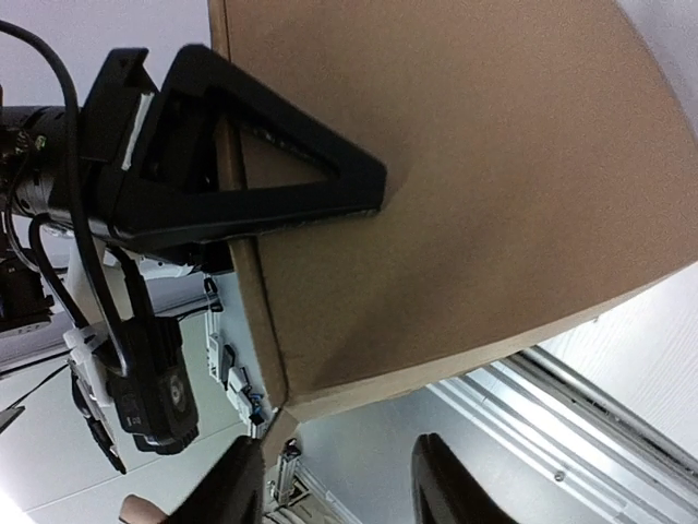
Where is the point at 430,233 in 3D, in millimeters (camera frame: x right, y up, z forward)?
(31, 10, 129)

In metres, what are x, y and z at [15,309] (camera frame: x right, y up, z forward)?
(-0.360, -0.052, 0.305)

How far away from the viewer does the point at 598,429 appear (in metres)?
0.272

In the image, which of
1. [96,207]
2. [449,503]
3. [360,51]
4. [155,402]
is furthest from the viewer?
[360,51]

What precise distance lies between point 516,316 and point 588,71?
12.1 centimetres

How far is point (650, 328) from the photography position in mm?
234

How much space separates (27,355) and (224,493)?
74.7cm

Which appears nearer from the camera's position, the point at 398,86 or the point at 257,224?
the point at 257,224

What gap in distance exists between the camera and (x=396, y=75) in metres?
0.144

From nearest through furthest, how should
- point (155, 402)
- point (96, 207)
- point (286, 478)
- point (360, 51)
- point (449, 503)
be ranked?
point (449, 503), point (96, 207), point (155, 402), point (360, 51), point (286, 478)

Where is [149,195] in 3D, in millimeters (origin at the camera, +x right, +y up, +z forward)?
(-59, 21, 104)

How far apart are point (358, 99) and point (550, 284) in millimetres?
103

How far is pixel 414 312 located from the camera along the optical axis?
12.3cm

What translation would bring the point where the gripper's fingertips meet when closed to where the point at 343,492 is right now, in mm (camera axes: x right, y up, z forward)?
(4, -391, 538)

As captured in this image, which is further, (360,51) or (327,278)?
(360,51)

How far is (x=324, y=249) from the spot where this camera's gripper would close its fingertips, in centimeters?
6.8

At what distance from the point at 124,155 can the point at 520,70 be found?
0.522ft

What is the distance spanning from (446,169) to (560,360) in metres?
0.269

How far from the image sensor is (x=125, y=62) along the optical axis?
104 mm

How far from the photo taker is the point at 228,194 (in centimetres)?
11.2

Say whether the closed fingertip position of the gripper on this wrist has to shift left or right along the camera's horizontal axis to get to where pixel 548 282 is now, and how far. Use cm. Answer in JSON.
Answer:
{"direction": "right", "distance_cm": 7.4}

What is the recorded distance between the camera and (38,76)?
36.8 cm

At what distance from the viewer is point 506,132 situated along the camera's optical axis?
132mm

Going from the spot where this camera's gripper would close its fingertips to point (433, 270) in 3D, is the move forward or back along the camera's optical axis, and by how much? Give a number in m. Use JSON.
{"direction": "forward", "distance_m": 0.032}

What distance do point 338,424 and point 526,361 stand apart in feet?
1.150

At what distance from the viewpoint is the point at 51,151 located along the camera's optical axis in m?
0.117

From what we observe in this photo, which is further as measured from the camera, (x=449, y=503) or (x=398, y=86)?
(x=398, y=86)
